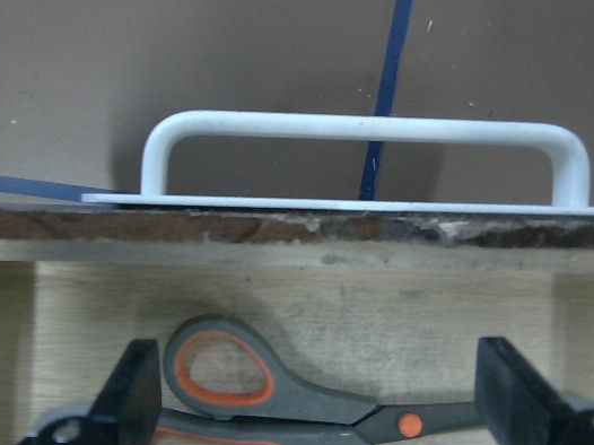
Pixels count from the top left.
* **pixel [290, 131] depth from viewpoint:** 7.4 inches.
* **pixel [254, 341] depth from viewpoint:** 8.7 inches.
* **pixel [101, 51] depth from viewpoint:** 11.9 inches.
